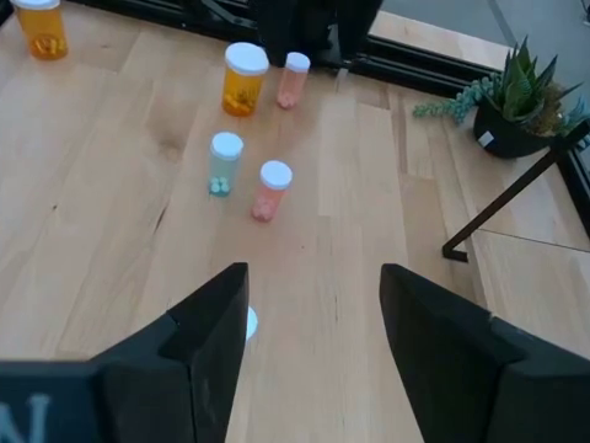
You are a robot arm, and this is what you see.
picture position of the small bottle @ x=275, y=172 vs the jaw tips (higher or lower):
Higher.
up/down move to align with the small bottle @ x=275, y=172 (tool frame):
2.5 centimeters down.
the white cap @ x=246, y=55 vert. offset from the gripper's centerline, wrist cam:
6.9 centimeters up.
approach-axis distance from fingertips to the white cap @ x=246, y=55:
34.4 centimeters.
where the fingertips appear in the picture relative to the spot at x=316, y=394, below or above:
Above.
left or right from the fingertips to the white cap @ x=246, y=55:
Left.
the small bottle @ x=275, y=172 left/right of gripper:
Left.
